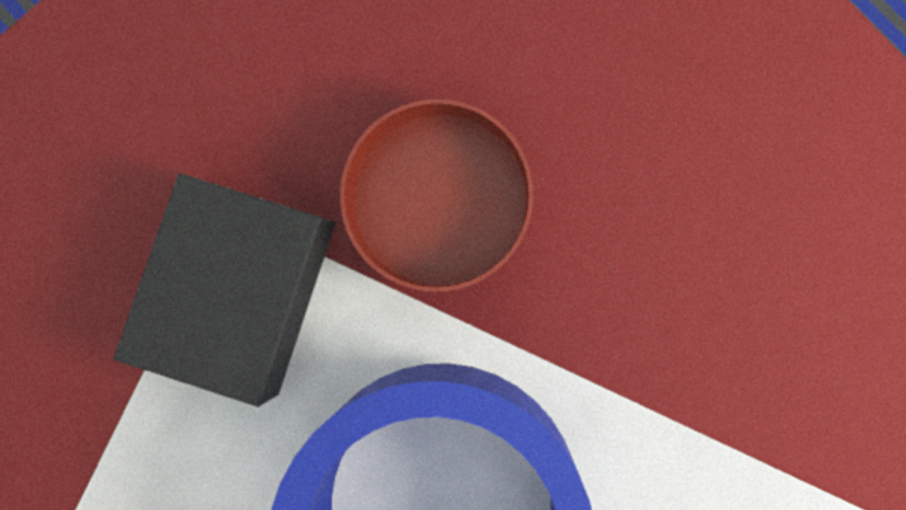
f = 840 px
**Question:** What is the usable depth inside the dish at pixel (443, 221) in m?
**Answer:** 0.02 m

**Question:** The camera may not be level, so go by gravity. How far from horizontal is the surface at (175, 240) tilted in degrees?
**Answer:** 0 deg

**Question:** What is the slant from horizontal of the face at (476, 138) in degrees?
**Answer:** 0 deg

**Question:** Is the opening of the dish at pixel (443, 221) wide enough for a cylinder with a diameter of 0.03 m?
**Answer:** Yes

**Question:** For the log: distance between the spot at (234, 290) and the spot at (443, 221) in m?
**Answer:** 0.07 m

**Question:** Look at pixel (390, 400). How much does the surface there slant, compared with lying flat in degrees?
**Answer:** 0 deg

